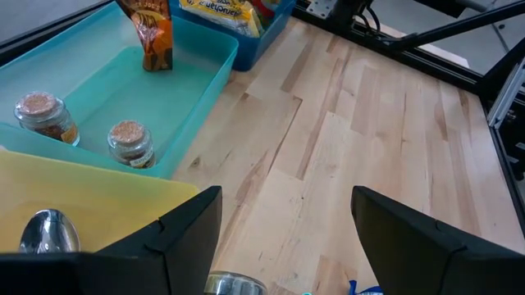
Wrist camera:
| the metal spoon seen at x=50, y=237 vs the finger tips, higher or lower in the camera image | lower |
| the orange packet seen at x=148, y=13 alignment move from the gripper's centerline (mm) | 164 to the left and 106 up |
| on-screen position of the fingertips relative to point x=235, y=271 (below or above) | above |
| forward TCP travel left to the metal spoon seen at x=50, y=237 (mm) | 81 |
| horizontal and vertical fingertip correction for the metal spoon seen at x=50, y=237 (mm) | 186 to the left and 85 down |
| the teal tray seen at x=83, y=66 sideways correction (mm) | 263 to the left |
